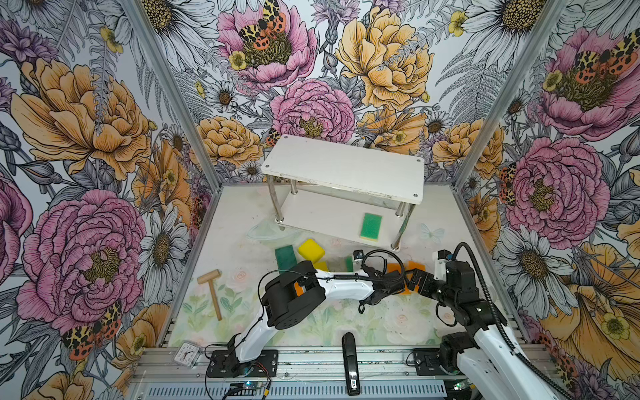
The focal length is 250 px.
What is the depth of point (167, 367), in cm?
76.0
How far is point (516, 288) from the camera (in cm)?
90.2
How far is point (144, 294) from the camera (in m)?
0.79
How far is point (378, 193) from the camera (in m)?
0.74
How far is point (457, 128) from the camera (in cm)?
106.2
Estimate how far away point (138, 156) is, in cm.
76.3
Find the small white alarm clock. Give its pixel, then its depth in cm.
(187, 354), 75.4 cm
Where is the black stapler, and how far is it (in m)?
(348, 340), 0.764 m
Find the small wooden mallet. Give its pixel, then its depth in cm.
(203, 278), 91.4 cm
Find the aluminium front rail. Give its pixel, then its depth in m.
(232, 375), 0.663 m
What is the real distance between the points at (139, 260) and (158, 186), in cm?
24.7
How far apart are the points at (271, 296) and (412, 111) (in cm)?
86.9
